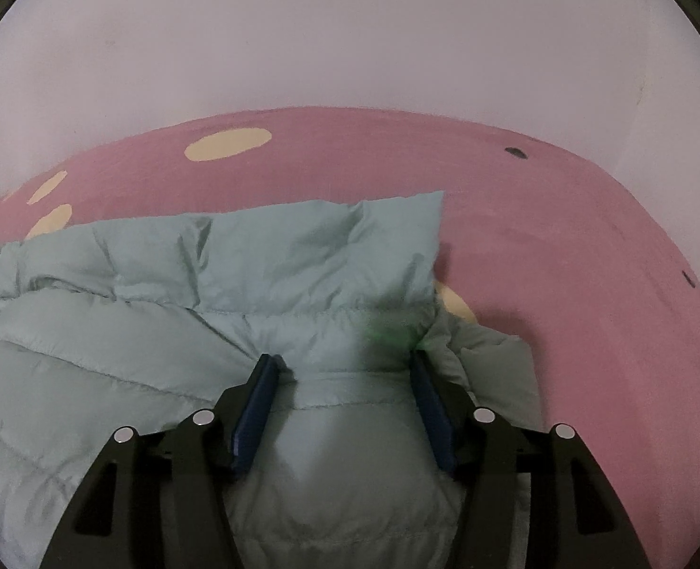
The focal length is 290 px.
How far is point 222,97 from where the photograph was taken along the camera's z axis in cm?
38.5

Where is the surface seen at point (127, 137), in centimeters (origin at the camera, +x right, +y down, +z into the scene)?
(-42.7, -29.0, 37.8)

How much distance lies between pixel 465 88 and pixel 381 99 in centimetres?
15.7

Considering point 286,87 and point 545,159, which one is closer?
point 545,159

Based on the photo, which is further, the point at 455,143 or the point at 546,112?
the point at 546,112

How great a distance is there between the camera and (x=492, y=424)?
0.067 meters

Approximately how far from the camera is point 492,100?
1.329 feet

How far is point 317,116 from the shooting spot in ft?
1.153

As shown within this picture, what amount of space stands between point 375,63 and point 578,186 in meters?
0.358

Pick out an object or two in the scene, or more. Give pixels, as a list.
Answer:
- jacket (198, 264)

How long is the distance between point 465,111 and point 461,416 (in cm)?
52.4

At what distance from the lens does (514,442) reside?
0.194ft

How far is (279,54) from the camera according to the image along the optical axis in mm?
348

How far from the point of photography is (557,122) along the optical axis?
1.379ft

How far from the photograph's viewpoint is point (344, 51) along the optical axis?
353 mm

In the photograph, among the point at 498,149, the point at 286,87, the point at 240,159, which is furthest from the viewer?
the point at 286,87

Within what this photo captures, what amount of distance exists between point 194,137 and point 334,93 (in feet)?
0.781

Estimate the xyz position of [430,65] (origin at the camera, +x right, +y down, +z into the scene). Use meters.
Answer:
(0.140, -0.372, 0.370)
